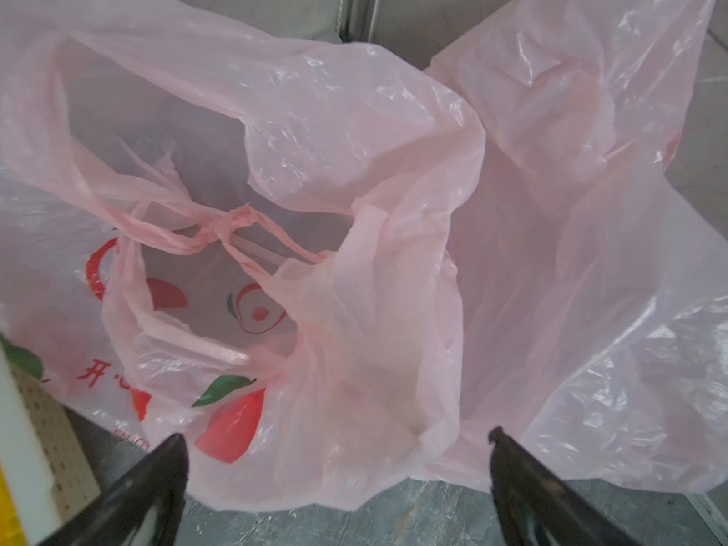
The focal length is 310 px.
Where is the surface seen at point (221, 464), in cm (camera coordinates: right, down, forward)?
(-7.1, 8.8, 14.6)

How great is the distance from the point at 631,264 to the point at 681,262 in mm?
18

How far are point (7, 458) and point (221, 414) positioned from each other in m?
0.102

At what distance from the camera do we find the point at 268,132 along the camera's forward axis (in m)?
0.152

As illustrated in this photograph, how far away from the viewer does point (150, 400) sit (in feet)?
0.545

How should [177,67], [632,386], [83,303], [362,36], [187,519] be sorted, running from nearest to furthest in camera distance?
[177,67], [632,386], [83,303], [187,519], [362,36]

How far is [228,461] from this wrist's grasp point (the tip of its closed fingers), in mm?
88

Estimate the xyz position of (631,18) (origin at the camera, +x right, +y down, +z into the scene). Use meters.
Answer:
(0.128, -0.114, 0.156)

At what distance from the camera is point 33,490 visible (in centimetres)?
13.6

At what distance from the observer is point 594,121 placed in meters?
0.172

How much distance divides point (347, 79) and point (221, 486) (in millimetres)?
194

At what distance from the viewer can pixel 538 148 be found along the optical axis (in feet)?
0.640

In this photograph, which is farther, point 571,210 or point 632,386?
point 571,210

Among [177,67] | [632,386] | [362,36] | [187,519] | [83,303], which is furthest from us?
[362,36]

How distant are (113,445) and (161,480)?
0.214 m

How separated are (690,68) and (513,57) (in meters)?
0.079

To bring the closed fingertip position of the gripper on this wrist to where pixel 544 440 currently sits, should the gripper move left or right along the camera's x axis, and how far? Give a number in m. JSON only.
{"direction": "right", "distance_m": 0.115}

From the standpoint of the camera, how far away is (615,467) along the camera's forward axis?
17.7 cm

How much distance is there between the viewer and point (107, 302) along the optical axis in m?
0.183

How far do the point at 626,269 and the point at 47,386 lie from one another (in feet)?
1.116

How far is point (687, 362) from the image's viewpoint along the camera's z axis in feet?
0.501

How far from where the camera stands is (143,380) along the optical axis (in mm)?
166

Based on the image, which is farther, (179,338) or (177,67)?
(179,338)

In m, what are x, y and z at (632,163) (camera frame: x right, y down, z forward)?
(0.138, -0.053, 0.168)

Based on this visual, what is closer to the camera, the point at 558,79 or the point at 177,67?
the point at 177,67

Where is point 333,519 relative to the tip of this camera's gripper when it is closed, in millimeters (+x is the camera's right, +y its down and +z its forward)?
(-20, 133, 148)

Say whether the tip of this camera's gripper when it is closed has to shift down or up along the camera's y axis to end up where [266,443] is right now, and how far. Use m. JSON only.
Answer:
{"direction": "down", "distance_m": 0.028}
